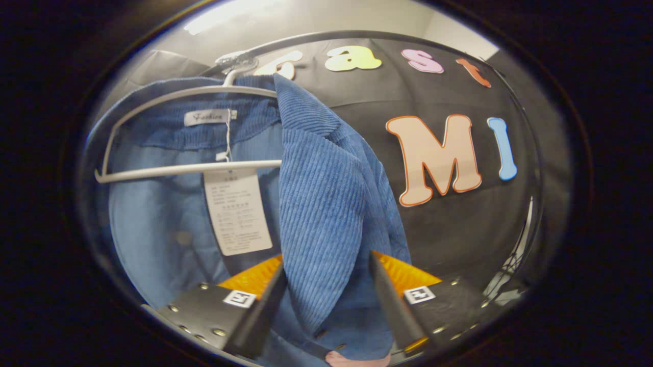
Between the surface at (312,218) and the surface at (431,147), the more distant from the lens is the surface at (431,147).
From the viewpoint of this photo, the surface at (308,83) is 50.4 centimetres away.
Seen from the camera, the surface at (257,70) lies further off than the surface at (382,290) by about 40.3 centimetres.
Measured in 3D, the distance from the surface at (312,218) to the surface at (257,193) is 5.2 centimetres.
Taking depth into account, the surface at (309,141) and the surface at (257,70) are 71.0 centimetres apart.
Along the camera's viewing axis, the surface at (309,141) is 11.6 centimetres out.
Going straight from the surface at (382,290) to the surface at (431,147) covers 49.5 centimetres.
The camera is separated from the surface at (257,193) by 12.3 centimetres.
